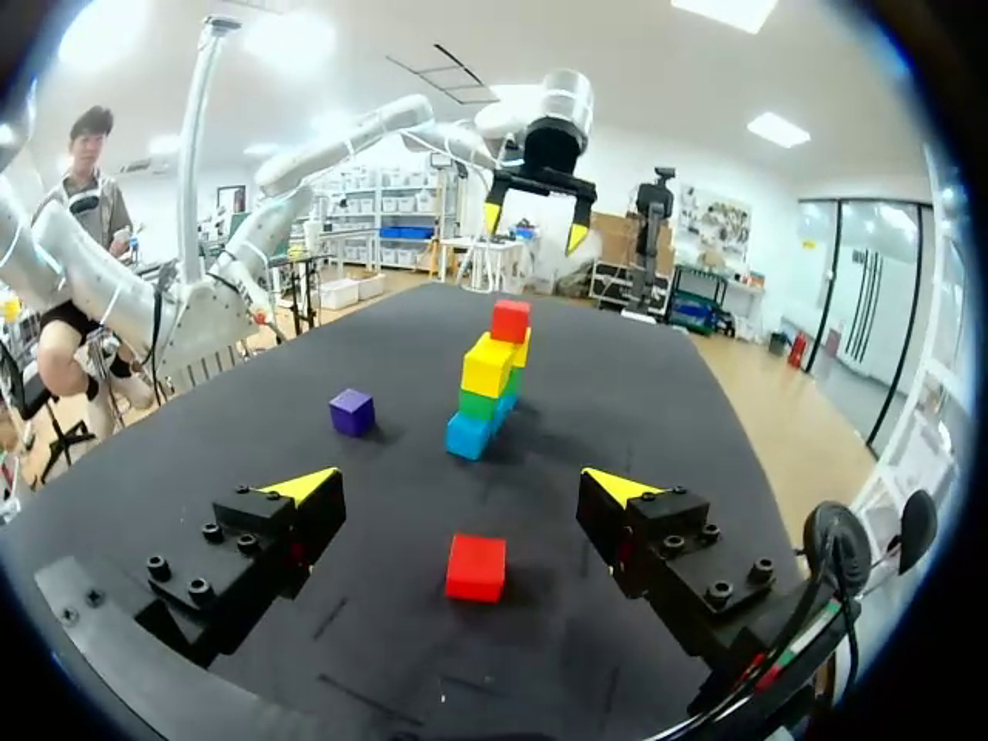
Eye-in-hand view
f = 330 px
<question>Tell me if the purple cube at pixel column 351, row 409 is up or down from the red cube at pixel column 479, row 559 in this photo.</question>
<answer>Up.</answer>
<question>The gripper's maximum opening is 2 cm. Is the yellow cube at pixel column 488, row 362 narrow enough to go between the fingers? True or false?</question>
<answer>False.</answer>
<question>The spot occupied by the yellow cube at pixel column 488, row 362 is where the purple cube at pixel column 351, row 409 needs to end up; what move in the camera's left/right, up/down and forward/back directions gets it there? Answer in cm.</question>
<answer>Right: 11.8 cm, then up: 4.2 cm, then back: 2.8 cm.</answer>
